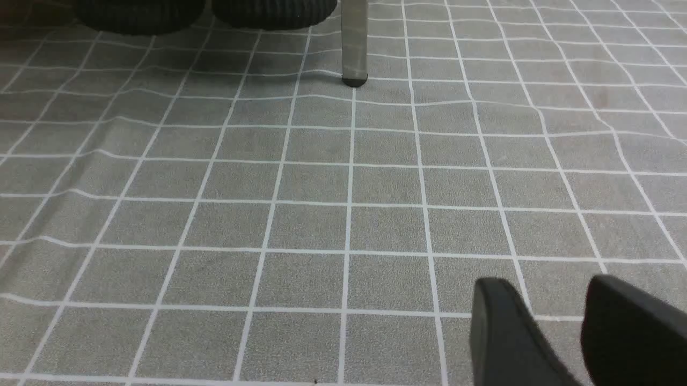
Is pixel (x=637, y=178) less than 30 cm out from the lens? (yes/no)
No
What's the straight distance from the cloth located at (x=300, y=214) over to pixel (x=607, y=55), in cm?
About 43.5 cm
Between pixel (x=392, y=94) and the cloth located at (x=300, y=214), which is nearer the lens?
The cloth located at (x=300, y=214)
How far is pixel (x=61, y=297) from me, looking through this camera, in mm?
About 328 mm
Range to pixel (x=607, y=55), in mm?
About 579 mm
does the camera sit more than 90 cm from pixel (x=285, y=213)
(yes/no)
No
